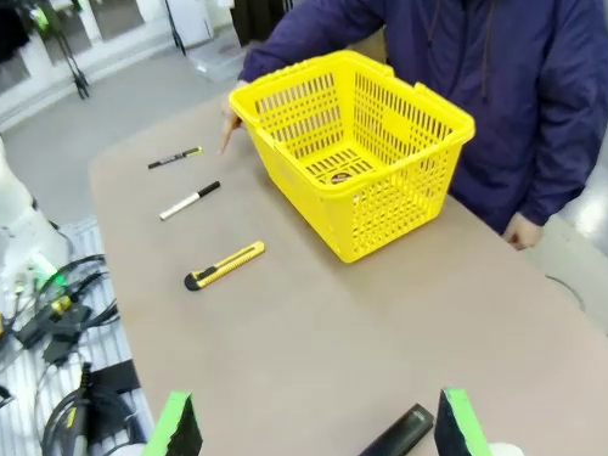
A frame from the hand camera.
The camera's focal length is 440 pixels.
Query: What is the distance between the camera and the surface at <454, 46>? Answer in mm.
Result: 686 millimetres
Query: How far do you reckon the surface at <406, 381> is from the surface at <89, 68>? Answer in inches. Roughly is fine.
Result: 171 inches
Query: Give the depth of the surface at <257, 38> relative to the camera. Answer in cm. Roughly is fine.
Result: 229 centimetres
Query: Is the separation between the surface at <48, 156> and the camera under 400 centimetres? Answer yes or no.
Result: yes
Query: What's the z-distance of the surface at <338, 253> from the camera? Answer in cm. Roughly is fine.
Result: 67 centimetres
